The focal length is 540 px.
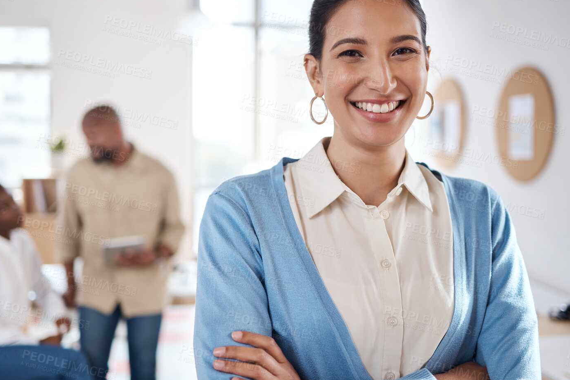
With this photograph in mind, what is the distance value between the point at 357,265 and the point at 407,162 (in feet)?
0.94

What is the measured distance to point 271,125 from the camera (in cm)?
620

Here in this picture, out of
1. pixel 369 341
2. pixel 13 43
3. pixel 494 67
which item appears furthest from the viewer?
pixel 13 43

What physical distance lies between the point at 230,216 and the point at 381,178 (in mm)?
347

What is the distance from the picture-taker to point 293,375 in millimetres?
1024

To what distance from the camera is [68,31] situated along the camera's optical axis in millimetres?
6467

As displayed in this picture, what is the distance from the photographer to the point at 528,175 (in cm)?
293

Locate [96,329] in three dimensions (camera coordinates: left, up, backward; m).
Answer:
(0.90, -0.66, -2.52)

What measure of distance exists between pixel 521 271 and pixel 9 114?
6.92 m

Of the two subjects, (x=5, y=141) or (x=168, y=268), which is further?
(x=5, y=141)

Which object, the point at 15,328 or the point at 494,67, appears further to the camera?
the point at 494,67

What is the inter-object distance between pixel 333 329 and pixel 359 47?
0.56 m

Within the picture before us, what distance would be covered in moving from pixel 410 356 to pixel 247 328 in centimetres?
33

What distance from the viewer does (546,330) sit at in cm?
221

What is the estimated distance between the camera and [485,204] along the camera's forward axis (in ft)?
4.02

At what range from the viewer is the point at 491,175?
336 cm

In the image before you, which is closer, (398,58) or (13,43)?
(398,58)

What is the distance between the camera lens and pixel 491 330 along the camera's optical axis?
44.3 inches

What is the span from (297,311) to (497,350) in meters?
0.42

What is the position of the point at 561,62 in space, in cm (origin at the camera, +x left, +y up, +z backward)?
(-133, 62, -266)

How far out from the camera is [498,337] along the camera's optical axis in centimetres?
111

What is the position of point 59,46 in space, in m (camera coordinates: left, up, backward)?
(2.74, 1.74, -6.48)

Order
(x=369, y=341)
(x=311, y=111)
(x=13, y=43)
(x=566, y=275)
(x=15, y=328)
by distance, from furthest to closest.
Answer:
(x=13, y=43) → (x=566, y=275) → (x=15, y=328) → (x=311, y=111) → (x=369, y=341)
